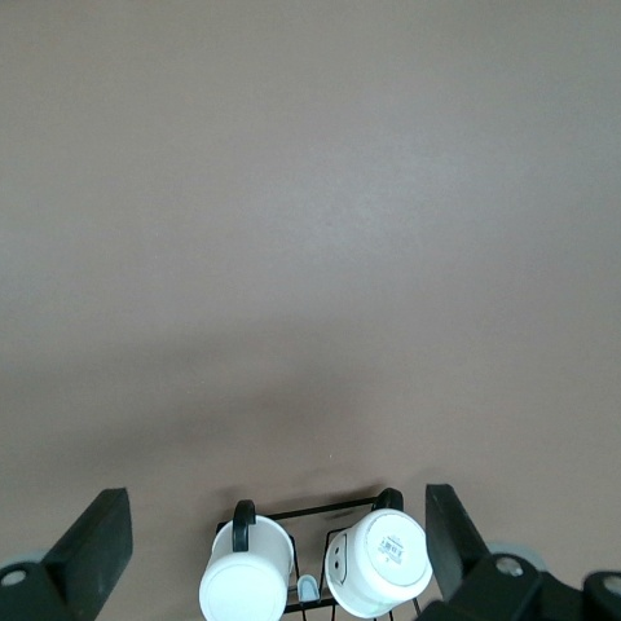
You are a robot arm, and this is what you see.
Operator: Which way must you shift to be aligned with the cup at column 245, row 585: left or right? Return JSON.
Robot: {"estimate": "left"}
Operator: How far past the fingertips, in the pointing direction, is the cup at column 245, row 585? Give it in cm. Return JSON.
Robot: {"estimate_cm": 30.6}
